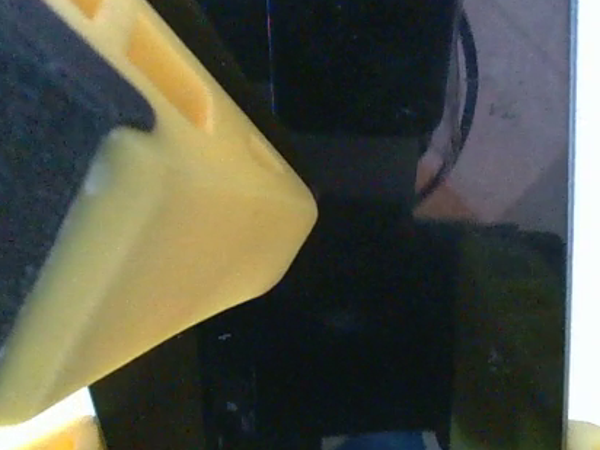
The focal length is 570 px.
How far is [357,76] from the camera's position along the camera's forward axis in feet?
0.24

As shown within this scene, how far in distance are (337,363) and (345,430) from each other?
0.036 ft

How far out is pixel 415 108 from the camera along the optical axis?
2.87 inches

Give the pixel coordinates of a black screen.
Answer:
[380,267]

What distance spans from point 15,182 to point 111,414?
2.18 inches

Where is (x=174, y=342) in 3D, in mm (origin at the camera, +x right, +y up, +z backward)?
(-18, -17, -81)

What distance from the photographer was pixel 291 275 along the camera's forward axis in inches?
3.10

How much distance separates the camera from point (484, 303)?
7.8 cm

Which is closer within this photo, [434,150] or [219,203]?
[219,203]

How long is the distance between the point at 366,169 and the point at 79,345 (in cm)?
4.2

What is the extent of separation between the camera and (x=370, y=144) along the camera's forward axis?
7.4 cm

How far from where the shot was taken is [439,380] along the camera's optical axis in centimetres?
8.1

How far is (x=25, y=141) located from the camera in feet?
0.11

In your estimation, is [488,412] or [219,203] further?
[488,412]

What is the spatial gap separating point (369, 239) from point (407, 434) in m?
0.03

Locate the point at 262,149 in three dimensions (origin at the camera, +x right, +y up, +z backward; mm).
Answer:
(-4, 8, -63)

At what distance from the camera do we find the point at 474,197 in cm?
7.5
